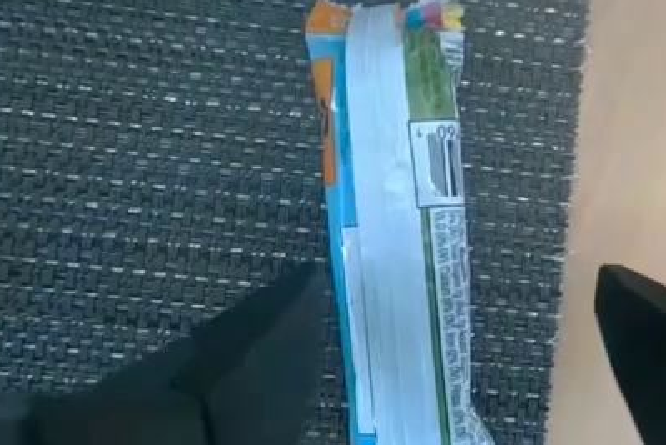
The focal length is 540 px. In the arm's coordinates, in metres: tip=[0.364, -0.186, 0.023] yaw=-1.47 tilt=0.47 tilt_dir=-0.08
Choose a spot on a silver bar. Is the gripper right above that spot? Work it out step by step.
Silver bar: pixel (397, 249)
Going straight down, the gripper lands at: (455, 301)
Offset right in the picture ≈ -0.012 m
Offset up in the picture ≈ 0.011 m
Picture right, in the arm's axes = (cos(yaw), sin(yaw)) = (cos(-1.47), sin(-1.47)) = (0.101, -0.995)
Picture up, in the arm's axes = (-sin(yaw), cos(yaw)) = (0.995, 0.101)
Move = offset right * picture right + offset up * picture up = -0.012 * (0.101, -0.995) + 0.011 * (0.995, 0.101) = (0.010, 0.013) m
New position = tip + move = (0.364, -0.186) + (0.010, 0.013) = (0.374, -0.173) m
Distance to move = sqrt(0.010^2 + 0.013^2) = 0.016 m
Lined up (within 0.02 m)? 0.016 < 0.02, so yes
